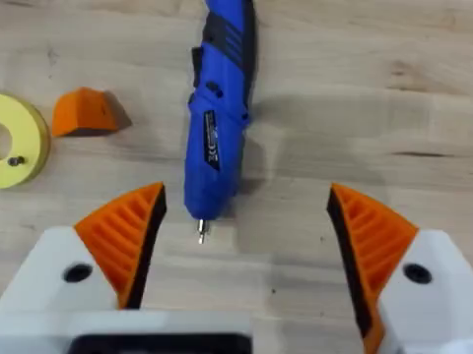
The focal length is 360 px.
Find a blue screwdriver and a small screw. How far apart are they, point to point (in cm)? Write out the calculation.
Blue screwdriver: at (219, 109), depth ≈ 30.8 cm
Small screw: at (13, 159), depth ≈ 32.7 cm
Difference across the image ≈ 19.3 cm
Depth difference = 32.7 − 30.8 = 1.9 cm
Distance = √(difference across the image² + depth difference²) = √(19.3² + 1.9²) = 19.4 cm
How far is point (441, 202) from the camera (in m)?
0.358
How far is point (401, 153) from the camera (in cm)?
35.3
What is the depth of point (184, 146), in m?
0.353
